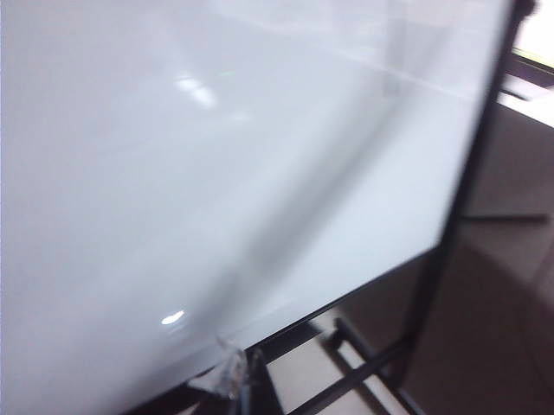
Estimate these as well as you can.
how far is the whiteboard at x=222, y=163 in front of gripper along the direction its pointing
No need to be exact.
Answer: 28 cm
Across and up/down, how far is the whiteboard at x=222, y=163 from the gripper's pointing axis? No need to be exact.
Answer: 5 cm left / 6 cm down
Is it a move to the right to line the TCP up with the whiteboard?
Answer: no
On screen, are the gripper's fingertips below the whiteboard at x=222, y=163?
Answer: yes
